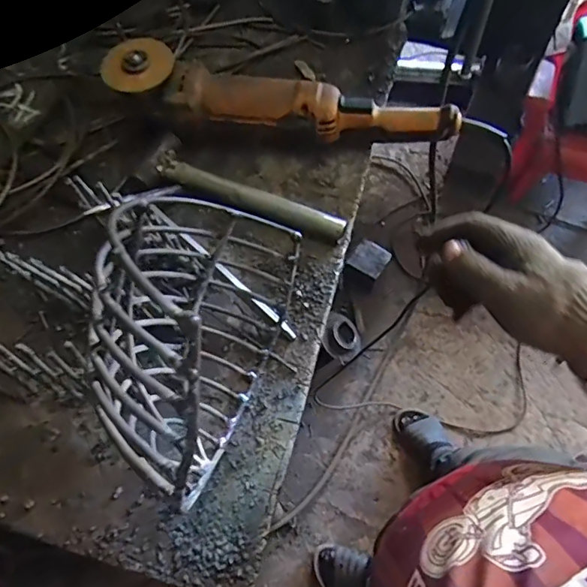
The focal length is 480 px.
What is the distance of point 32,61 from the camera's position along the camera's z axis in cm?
59.9

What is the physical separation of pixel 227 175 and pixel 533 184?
1267 mm

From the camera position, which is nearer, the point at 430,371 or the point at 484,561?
the point at 484,561

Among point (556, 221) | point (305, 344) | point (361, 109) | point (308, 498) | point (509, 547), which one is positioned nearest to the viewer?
point (509, 547)

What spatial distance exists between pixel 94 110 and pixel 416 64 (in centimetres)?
142.5

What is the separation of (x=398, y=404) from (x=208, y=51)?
1.007 m

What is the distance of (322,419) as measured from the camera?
1.277 meters

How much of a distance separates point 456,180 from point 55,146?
4.110 feet

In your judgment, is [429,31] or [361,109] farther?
[429,31]

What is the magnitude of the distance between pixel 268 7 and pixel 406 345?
95.8 cm

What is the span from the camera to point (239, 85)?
20.15 inches

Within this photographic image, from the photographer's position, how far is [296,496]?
1221mm

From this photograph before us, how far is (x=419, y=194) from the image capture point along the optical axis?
1599 millimetres

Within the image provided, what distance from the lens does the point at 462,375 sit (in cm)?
133.9

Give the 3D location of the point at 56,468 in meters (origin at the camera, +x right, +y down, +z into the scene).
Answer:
(-0.206, 0.152, 0.420)

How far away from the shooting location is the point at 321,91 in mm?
506

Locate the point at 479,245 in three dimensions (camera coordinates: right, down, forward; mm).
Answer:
(144, -37, 375)

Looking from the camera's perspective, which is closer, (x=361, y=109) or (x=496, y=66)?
(x=361, y=109)

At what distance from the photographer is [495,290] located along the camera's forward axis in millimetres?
350

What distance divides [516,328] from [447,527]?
148 mm

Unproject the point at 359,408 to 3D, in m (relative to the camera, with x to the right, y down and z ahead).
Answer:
(0.177, 0.311, 1.302)

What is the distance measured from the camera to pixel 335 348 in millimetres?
1296

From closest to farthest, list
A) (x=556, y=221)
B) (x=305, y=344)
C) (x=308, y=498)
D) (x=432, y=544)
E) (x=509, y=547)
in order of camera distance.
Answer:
(x=509, y=547) → (x=432, y=544) → (x=305, y=344) → (x=308, y=498) → (x=556, y=221)
